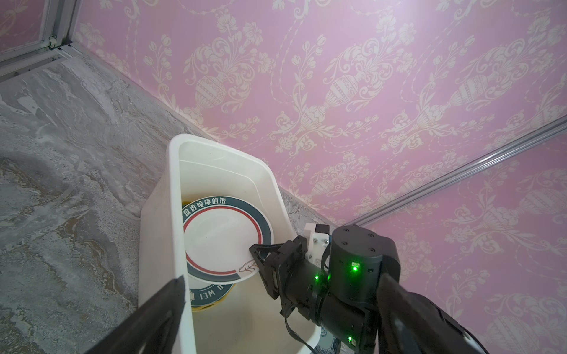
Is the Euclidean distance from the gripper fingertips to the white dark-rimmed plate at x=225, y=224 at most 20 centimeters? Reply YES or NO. NO
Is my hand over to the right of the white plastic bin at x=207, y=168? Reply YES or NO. YES
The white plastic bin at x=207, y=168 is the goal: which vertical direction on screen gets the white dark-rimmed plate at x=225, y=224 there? up
